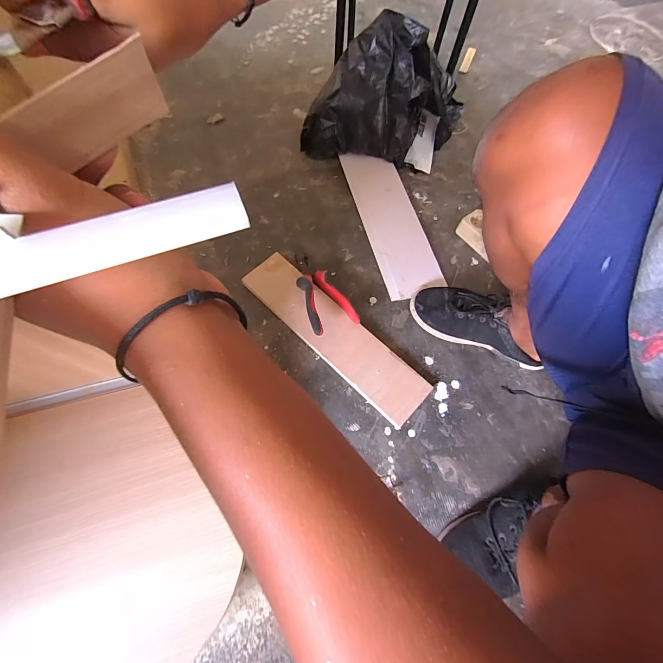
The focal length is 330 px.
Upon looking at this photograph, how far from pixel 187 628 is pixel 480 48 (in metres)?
1.541

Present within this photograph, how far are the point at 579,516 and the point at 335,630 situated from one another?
196 mm

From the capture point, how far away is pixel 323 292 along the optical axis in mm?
636

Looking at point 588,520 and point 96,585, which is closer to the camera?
point 588,520

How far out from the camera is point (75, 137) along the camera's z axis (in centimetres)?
13.6

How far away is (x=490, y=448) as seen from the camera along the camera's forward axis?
559 mm

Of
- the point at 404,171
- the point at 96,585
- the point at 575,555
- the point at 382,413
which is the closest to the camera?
the point at 575,555

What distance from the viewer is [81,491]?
0.423 metres

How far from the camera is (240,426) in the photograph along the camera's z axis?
11.3 centimetres

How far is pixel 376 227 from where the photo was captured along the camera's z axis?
725 mm

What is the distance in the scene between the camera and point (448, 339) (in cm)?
62.4

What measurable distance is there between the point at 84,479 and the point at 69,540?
0.223 feet

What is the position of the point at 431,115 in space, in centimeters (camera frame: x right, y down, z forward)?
(24.9, -54.0, 82.7)

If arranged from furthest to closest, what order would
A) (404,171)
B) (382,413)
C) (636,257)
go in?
(404,171) → (382,413) → (636,257)

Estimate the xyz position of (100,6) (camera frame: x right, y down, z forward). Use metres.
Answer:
(-0.111, -0.156, 0.159)

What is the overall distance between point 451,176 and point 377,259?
31.5 cm

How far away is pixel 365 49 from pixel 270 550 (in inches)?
33.43

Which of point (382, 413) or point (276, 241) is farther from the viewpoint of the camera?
point (276, 241)

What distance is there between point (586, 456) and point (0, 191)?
0.414m

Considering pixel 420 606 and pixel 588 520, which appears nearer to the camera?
pixel 420 606

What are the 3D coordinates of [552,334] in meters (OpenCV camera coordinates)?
(0.252, 0.003, 0.377)

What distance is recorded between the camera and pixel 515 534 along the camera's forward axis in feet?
1.486

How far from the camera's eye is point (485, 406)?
1.920ft
